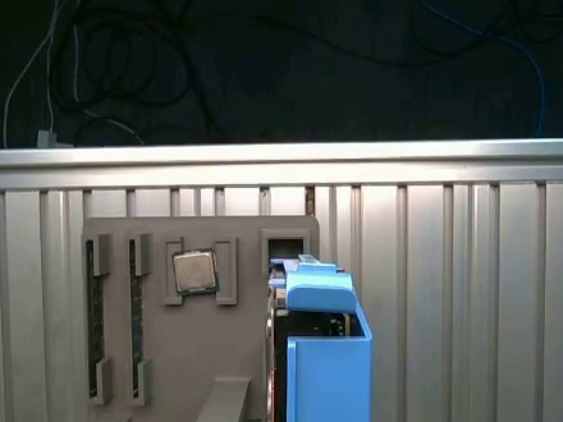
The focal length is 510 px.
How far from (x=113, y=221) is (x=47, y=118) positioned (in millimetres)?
1034

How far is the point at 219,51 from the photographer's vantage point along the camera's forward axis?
131.2cm

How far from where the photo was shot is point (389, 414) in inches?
17.23

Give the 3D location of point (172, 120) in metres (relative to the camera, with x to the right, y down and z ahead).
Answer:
(-0.281, -0.229, 1.313)

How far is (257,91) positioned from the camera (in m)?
1.304

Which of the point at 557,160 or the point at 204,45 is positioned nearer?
the point at 557,160

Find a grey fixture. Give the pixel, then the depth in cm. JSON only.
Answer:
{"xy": [181, 363], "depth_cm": 43.7}

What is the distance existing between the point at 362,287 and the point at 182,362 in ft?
0.565

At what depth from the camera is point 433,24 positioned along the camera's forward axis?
1.291m

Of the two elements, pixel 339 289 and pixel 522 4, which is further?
pixel 522 4

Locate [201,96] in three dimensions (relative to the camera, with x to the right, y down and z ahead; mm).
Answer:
(-204, -290, 1311)

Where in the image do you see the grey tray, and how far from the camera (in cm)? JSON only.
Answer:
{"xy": [156, 356], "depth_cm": 43.7}

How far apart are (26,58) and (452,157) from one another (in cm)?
126.6

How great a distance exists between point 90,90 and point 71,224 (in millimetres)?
982

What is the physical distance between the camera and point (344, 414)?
10.8 centimetres

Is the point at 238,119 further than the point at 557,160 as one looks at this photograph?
Yes

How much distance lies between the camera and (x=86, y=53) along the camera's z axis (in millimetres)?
1332

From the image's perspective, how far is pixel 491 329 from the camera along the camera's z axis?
43.7 centimetres

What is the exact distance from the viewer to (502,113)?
1.279 metres

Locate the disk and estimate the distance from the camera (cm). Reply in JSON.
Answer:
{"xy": [325, 363], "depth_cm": 10.9}
